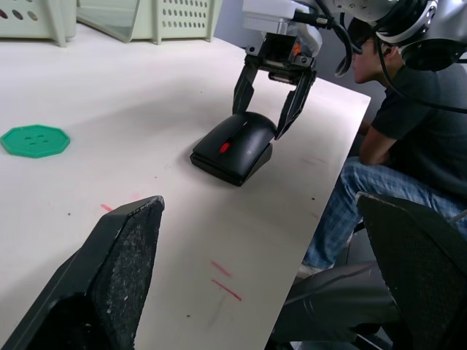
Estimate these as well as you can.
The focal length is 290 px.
narrower than 0.03m, the mouse?
Answer: no
